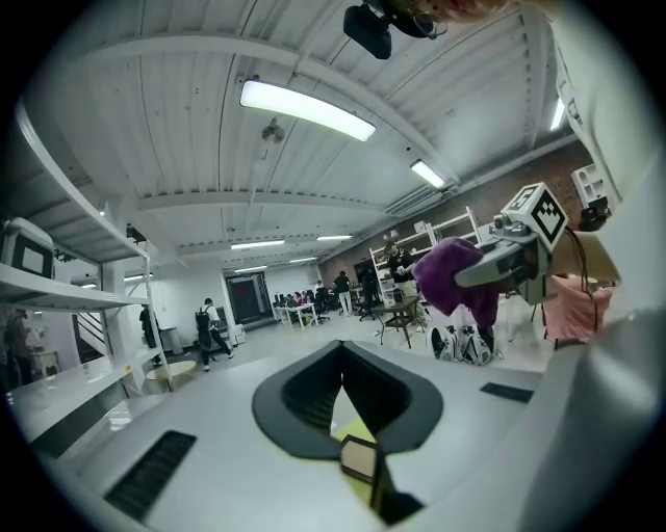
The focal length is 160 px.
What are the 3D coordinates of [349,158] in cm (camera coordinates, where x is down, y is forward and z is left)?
(-160.7, 206.9, -19.7)

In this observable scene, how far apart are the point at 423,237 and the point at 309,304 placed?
3.933 metres

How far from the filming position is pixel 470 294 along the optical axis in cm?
18.7

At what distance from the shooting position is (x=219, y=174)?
1588 mm

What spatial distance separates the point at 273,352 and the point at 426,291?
3.870 meters

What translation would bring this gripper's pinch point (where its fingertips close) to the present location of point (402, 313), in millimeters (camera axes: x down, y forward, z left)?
(663, 2098, -990)

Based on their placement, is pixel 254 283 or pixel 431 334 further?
pixel 254 283

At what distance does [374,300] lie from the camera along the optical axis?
4411mm

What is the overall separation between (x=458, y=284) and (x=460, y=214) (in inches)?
176.67

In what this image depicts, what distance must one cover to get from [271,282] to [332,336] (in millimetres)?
3019

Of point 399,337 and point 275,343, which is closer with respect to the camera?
point 399,337

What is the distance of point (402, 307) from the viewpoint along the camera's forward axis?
86.90 inches

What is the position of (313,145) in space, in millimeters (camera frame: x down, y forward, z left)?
(-1517, 1687, 279)

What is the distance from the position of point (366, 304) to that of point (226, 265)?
15.821 ft

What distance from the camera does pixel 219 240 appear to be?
3.325 meters

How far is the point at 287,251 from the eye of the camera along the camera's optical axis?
5.215 metres

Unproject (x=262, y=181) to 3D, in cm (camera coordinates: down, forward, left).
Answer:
(-126.5, 205.2, 108.9)

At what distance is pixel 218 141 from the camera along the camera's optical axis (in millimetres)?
1162

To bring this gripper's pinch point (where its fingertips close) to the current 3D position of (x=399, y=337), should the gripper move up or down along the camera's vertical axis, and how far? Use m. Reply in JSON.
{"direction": "down", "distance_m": 1.260}

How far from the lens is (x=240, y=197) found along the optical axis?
205.5 centimetres

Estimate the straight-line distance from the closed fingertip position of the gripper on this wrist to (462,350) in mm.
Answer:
2051

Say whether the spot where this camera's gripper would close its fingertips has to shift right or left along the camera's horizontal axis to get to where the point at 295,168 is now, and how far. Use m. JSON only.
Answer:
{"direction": "left", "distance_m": 0.596}

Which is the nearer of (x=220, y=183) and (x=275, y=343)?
(x=220, y=183)

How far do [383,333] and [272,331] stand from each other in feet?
13.013

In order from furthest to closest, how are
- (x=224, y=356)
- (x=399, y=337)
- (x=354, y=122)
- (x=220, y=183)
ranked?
(x=224, y=356)
(x=399, y=337)
(x=220, y=183)
(x=354, y=122)

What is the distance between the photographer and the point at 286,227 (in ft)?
12.727

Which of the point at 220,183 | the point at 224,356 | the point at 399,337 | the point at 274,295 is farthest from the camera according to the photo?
the point at 274,295
